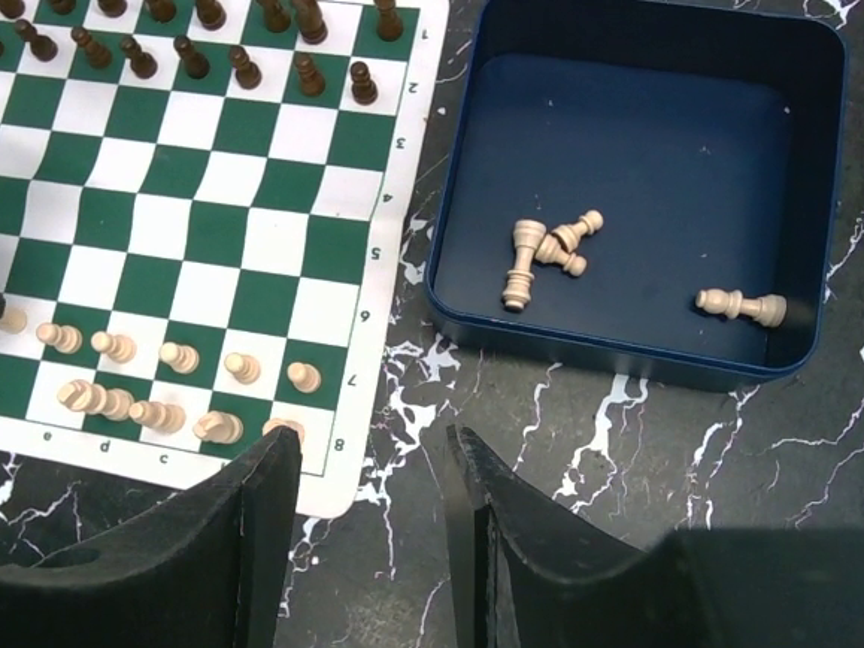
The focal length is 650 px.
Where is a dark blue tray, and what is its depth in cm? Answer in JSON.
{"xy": [652, 111], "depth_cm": 37.5}
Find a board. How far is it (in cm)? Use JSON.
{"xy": [173, 208], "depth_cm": 39.5}
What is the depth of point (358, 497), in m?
0.356
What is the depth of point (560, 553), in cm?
7.4
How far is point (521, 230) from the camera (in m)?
0.355
